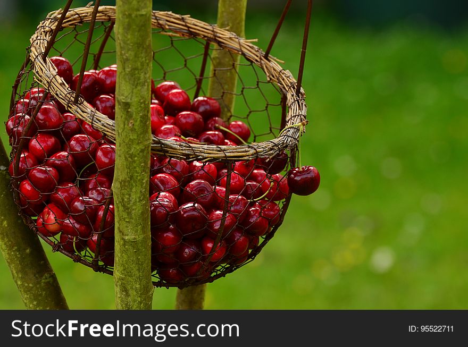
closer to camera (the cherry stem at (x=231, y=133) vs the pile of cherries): The pile of cherries
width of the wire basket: 19.8 cm
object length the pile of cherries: 19.3 cm
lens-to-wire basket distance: 60.6 cm
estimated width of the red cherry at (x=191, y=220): 2.4 cm
